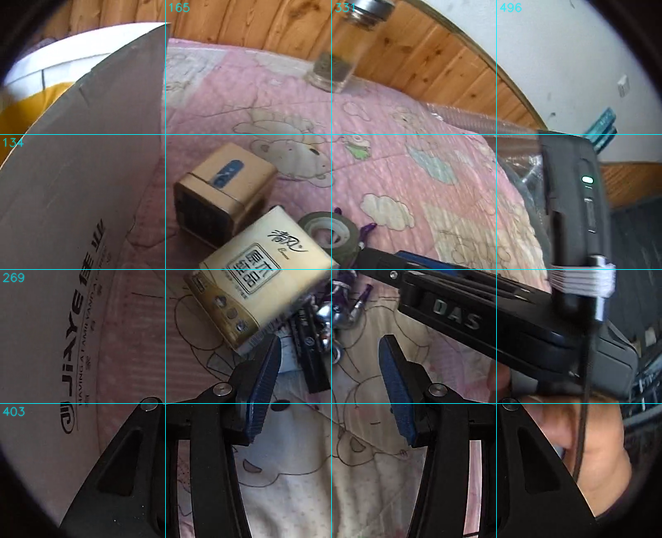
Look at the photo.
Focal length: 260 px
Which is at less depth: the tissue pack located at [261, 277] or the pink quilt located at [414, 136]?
Looks like the tissue pack.
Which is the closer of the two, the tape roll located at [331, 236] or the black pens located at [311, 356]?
I'd say the black pens.
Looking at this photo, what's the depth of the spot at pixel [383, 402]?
It's about 165 mm away.
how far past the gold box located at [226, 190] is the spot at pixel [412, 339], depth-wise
By about 69 mm.
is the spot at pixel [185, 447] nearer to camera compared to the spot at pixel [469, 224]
Yes
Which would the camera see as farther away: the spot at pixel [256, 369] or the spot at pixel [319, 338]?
The spot at pixel [319, 338] is the more distant one.
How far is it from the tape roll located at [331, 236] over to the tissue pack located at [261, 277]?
Just about 75 mm.
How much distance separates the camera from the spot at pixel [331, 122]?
Somewhere near 282 mm.
